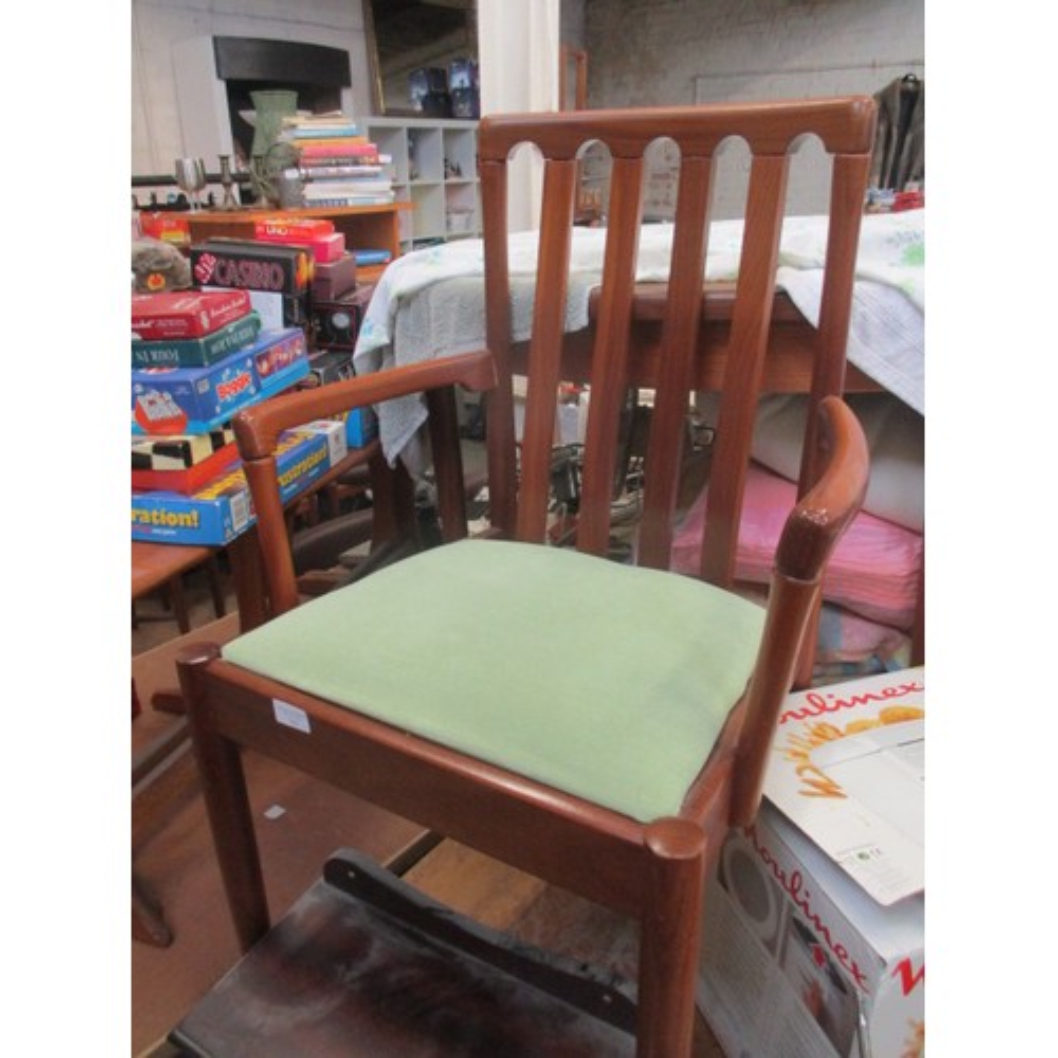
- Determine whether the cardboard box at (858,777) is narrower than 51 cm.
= yep
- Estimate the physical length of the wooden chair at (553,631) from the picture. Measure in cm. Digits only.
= 101.7
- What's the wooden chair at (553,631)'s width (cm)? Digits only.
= 59.3
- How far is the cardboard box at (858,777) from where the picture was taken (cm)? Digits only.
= 123.6
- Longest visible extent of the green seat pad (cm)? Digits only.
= 50.3
